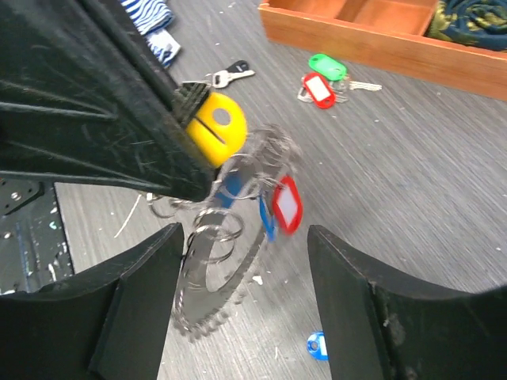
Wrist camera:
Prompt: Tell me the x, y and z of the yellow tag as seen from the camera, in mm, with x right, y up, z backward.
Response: [-10, 15, -97]

